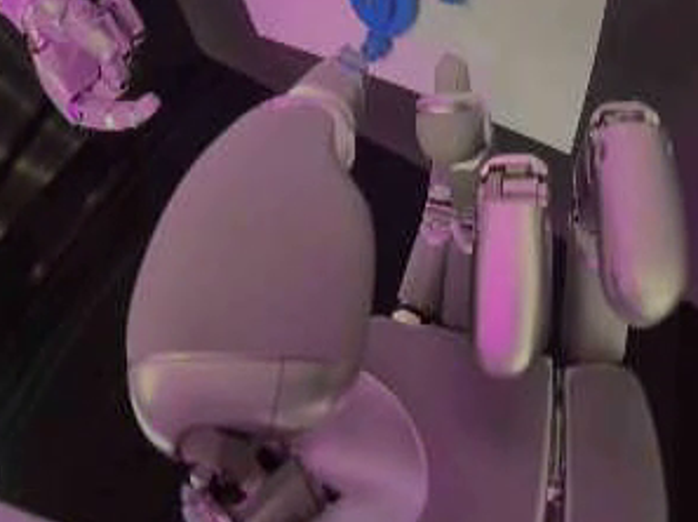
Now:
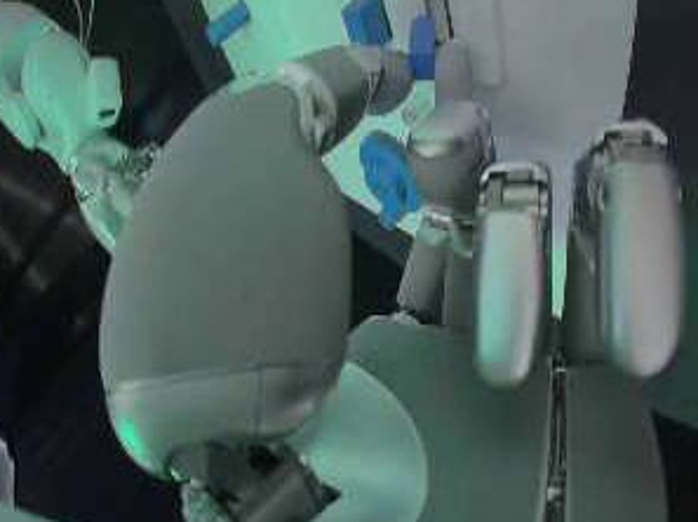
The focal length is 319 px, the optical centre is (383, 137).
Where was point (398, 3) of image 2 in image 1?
out of view
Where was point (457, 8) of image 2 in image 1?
out of view
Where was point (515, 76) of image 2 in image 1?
out of view
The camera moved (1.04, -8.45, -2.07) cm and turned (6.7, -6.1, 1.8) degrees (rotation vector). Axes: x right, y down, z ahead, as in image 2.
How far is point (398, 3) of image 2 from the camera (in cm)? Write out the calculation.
In image 1: out of view, so can't triangulate
Depth ~ 14.6 cm
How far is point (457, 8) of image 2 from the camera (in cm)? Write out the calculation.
In image 1: out of view, so can't triangulate
Depth ~ 12.7 cm
